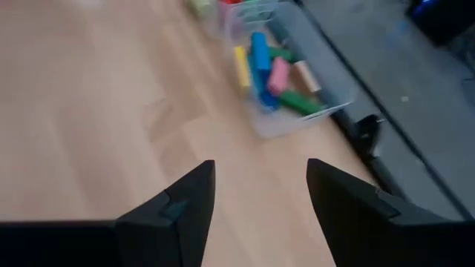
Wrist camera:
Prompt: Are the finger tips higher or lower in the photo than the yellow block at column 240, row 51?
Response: lower

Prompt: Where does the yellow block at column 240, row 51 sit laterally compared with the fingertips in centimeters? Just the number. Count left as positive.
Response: +0.9

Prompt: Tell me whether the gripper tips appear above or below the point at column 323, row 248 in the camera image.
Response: above

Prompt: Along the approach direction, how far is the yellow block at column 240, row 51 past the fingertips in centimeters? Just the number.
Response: 32.7

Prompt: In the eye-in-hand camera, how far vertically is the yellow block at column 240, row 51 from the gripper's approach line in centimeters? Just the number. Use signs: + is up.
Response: +4.4

